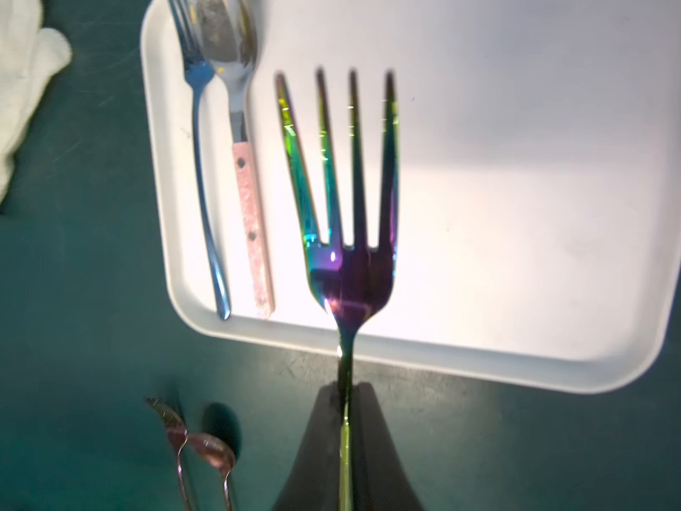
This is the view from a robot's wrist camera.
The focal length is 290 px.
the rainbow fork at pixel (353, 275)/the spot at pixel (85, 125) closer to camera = the rainbow fork at pixel (353, 275)
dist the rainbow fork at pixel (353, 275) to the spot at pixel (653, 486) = 0.241 m
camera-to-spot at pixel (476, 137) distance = 0.163 m
